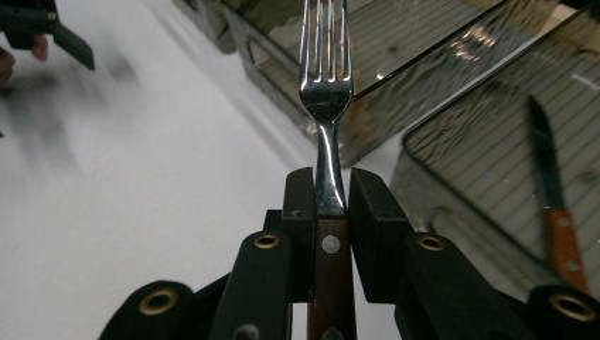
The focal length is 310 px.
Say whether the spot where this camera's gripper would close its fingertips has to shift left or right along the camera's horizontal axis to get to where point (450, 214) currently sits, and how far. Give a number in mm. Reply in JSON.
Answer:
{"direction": "right", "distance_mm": 65}

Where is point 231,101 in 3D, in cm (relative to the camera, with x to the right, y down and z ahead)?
(-6.4, -6.4, 28.8)

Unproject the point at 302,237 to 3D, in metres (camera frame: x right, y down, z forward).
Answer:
(0.001, 0.016, 0.073)

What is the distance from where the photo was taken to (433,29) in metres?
0.311

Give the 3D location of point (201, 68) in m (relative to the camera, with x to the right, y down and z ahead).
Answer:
(-0.102, -0.105, 0.318)

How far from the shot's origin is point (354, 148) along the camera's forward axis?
21.9cm

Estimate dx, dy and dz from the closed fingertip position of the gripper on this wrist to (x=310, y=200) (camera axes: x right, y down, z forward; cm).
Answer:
(-0.6, 0.1, -3.2)

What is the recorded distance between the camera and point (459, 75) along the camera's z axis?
245 mm

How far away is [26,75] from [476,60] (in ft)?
1.512

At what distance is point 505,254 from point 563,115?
0.182m

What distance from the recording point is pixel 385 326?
179 millimetres

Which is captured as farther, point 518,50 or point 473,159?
point 518,50

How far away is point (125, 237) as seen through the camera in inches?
8.94

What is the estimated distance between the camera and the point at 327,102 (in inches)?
4.34

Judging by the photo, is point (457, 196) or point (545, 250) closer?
point (457, 196)

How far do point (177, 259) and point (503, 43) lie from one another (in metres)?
0.307

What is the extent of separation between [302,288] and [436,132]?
141mm

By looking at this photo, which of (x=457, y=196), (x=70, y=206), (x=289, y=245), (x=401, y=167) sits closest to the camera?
(x=289, y=245)

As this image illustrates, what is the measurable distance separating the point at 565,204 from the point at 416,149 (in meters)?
0.119

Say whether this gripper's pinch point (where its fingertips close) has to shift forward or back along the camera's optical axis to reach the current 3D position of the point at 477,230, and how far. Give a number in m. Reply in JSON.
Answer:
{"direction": "forward", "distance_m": 0.026}

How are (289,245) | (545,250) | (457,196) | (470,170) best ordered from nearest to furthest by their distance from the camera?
(289,245), (457,196), (545,250), (470,170)

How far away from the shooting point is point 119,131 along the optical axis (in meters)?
0.285

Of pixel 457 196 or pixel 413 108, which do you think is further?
pixel 413 108

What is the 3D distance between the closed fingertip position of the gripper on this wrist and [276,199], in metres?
0.121

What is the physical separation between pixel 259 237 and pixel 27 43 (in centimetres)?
33.2

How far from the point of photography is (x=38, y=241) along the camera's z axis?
23.4 cm

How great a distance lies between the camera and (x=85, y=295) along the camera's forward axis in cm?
20.7
